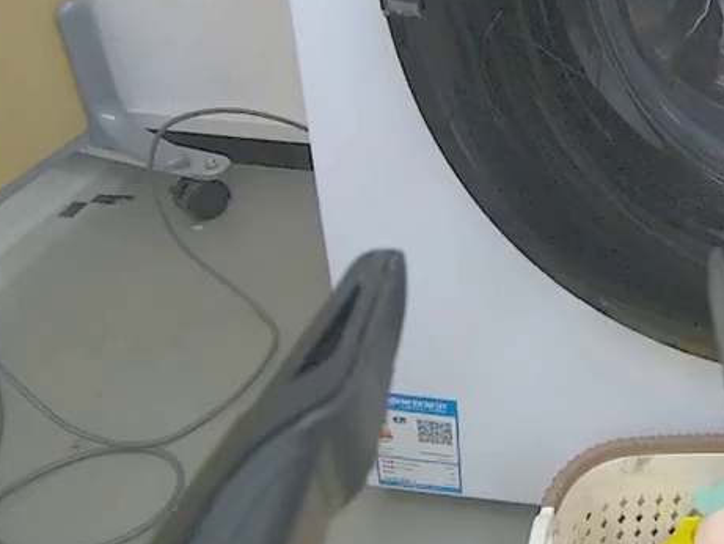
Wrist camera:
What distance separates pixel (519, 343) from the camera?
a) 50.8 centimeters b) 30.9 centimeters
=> a
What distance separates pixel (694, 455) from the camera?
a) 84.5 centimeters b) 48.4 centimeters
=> b
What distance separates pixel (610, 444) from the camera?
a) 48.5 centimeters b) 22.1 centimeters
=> a
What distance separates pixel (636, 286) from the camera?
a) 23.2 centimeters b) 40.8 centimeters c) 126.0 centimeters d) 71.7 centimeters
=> b
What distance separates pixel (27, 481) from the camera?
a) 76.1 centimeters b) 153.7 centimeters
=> a
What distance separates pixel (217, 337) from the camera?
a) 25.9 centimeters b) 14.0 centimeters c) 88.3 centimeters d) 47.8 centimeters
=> c
